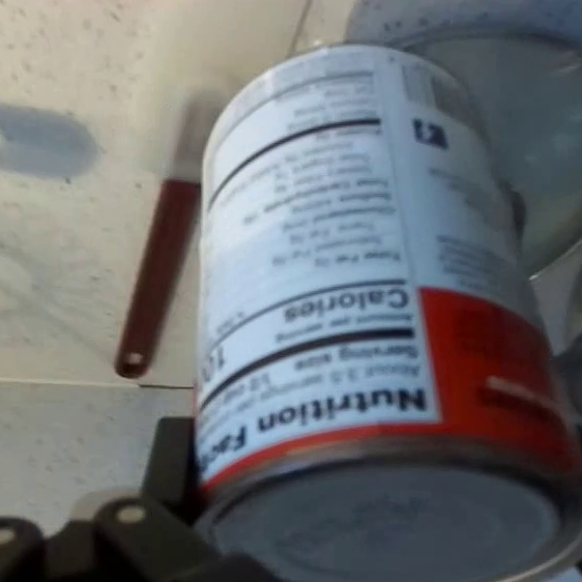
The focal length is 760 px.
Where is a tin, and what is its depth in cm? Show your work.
Position in the image: (322, 242)
Edges: (197, 363), (533, 296)
Size in the image = √((533 - 197)² + (363 - 296)²) = 343 px
True size ≈ 6.6 cm
Distance from the camera = focal length · true size / size in the image = 760 · 6.6 / 343 = 14.6 cm
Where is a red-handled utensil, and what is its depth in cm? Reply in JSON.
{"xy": [162, 273], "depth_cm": 38.3}
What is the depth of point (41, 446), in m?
0.461
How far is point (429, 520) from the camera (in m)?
0.134
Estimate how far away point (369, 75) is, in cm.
16.6
